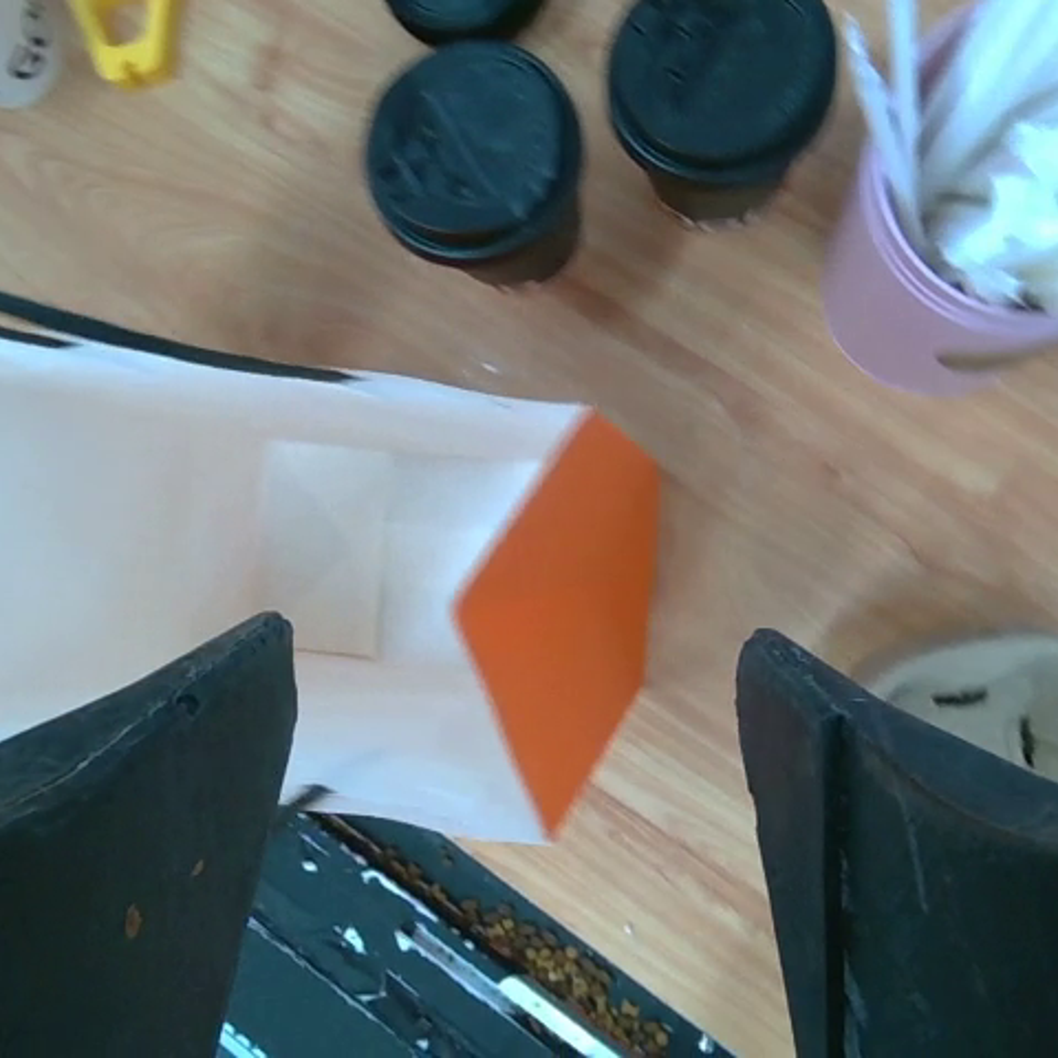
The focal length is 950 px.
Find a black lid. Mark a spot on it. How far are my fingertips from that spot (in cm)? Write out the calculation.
Where the fingertips would meet: at (512, 638), depth ~ 14.9 cm
Black lid: at (726, 65), depth ~ 35.3 cm
Ahead = object depth - fingertip depth = 35.3 - 14.9 = 20.4 cm
Right of the fingertips ~ 7.2 cm
Down from the fingertips ~ -19.0 cm
Distance = sqrt(ahead**2 + right**2 + down**2) = sqrt(20.4**2 + 7.2**2 + (-19.0)**2) = 28.8 cm
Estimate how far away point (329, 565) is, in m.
0.489
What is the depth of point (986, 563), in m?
0.442
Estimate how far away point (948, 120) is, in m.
0.310
